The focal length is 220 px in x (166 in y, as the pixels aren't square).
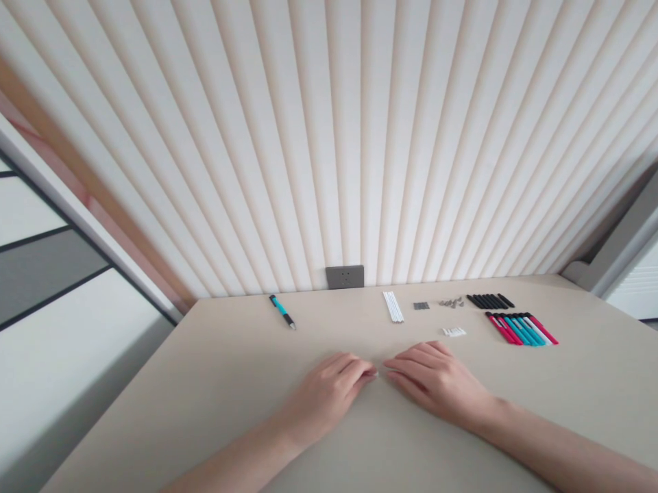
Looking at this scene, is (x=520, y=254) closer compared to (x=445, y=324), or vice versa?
(x=445, y=324)

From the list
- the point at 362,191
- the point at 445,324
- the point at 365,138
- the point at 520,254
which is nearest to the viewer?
the point at 445,324

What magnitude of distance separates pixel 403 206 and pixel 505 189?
2.065ft

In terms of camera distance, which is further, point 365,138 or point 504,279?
point 365,138

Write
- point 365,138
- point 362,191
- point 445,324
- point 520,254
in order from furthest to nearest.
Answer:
point 362,191 → point 365,138 → point 520,254 → point 445,324

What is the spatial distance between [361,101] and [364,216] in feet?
1.881

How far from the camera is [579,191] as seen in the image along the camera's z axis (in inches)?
13.98

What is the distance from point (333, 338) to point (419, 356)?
0.165 metres

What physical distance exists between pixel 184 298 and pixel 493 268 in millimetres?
785

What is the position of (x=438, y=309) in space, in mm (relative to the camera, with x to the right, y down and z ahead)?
(236, 181, 439)

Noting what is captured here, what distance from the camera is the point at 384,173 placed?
2.893 feet

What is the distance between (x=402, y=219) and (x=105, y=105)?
123.2 centimetres

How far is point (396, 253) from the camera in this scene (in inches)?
46.91

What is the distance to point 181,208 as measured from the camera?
1101 mm

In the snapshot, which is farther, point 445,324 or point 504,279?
point 504,279

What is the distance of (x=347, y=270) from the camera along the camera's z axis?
504 millimetres

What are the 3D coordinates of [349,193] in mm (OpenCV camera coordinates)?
(97, -317, 972)

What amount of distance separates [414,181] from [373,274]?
28.82 inches

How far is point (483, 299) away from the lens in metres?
0.450

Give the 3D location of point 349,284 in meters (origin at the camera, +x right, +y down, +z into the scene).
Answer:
(0.053, 0.123, 0.530)

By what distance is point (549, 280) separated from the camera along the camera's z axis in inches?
19.61

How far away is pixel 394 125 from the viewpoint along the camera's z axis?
75.1 centimetres

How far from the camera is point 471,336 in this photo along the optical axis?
36.8 centimetres
